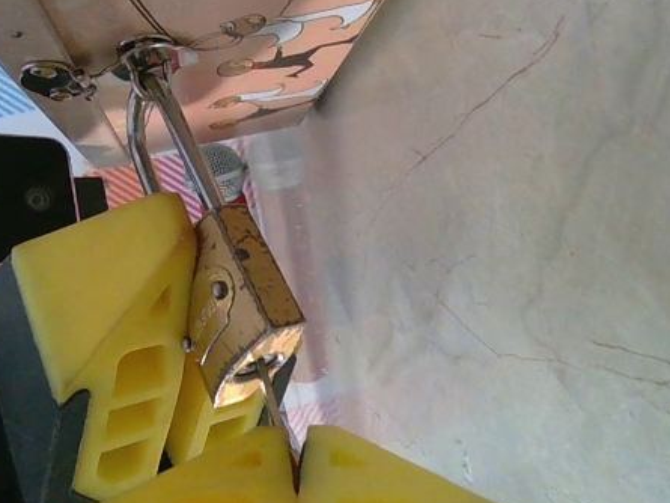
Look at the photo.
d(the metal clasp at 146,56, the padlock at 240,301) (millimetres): 61
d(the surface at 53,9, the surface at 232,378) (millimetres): 71
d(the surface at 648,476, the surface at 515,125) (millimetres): 62
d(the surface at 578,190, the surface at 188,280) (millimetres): 68
